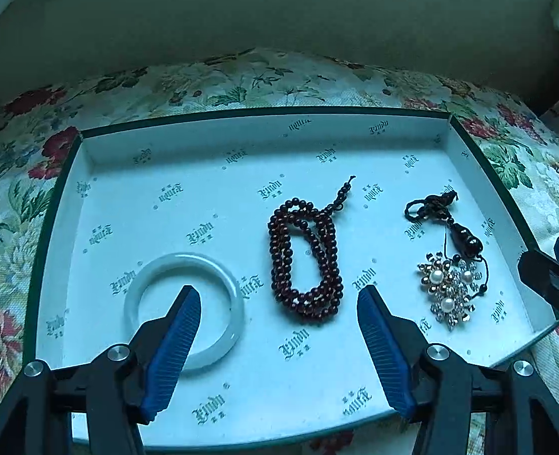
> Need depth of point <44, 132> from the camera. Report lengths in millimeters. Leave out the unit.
273
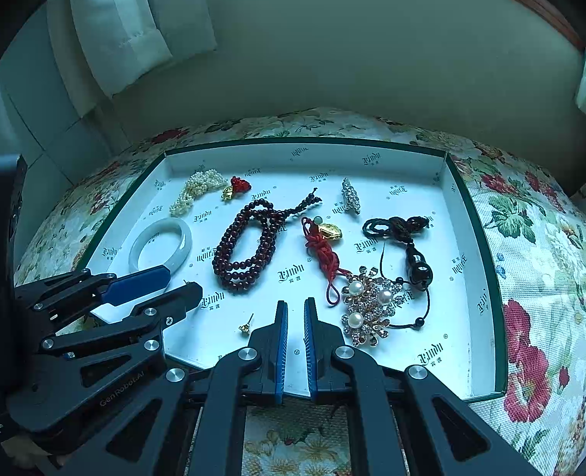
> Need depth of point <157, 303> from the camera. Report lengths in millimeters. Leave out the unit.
114
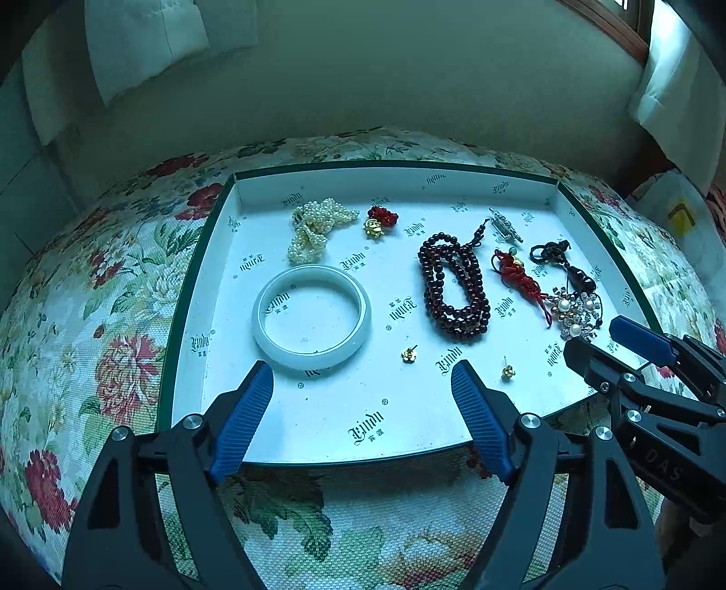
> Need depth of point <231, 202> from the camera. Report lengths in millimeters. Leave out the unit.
202
